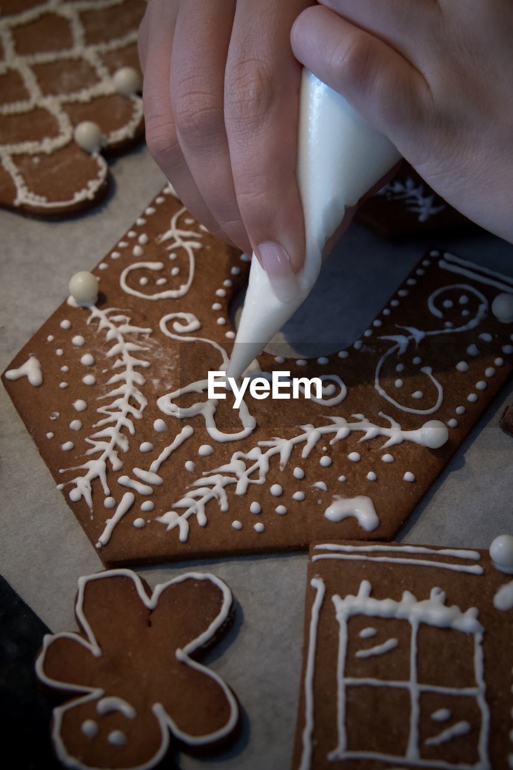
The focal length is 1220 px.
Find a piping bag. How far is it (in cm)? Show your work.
Position in the image: (323, 203)
Edge pixels: (238, 376), (351, 109)
Span in pixels = √((351 - 238)² + (376 - 109)²) = 290 px
Physical span ≈ 7.5 cm
Distance from the camera = focal length · physical span / span in pixels = 1220 · 7.5 / 290 = 31.6 cm
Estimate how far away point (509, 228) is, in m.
0.318
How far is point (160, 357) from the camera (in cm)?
36.1
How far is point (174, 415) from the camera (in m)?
0.347
